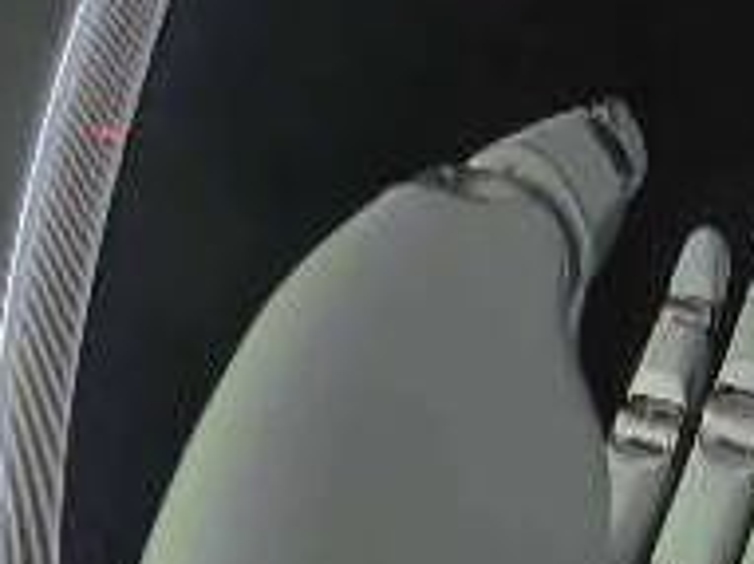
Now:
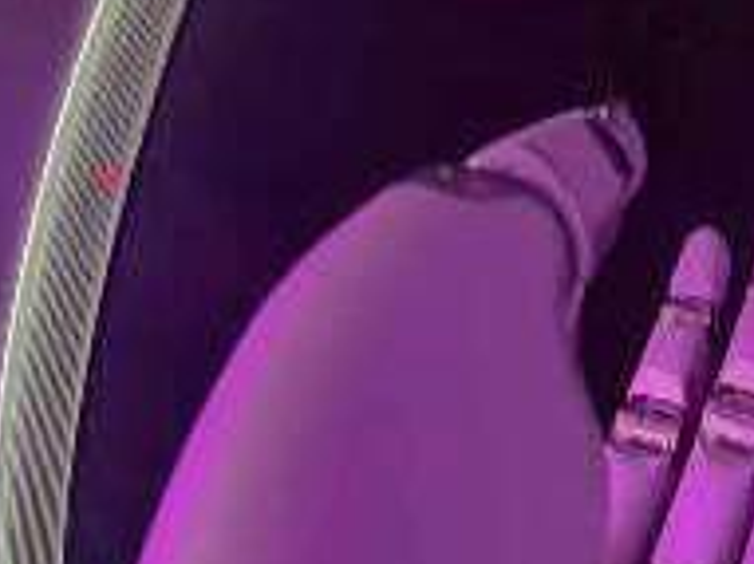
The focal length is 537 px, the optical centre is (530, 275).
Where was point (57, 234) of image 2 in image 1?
[51, 195]
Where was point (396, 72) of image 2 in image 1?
[395, 34]
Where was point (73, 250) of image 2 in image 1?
[67, 210]
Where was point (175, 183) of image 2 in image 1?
[172, 142]
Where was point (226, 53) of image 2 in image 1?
[224, 13]
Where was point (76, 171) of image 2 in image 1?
[73, 131]
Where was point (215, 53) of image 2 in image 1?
[212, 13]
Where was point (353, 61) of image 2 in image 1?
[352, 22]
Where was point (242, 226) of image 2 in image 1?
[240, 185]
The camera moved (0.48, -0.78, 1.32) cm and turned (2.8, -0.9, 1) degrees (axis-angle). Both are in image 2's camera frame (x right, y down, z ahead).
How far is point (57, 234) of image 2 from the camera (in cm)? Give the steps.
Same point in image 1: (51, 195)
Lens distortion: too large to triangulate
Depth by eye ≈ 92.2 cm
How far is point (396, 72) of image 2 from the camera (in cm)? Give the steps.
Same point in image 1: (395, 34)
Lens distortion: too large to triangulate
Depth by eye ≈ 83.9 cm
